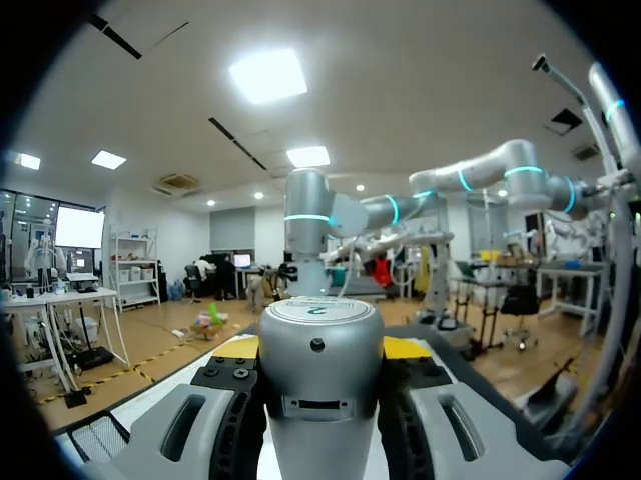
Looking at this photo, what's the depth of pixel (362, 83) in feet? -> 5.3 ft
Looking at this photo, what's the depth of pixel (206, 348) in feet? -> 6.4 ft
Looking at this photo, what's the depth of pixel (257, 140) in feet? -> 8.4 ft
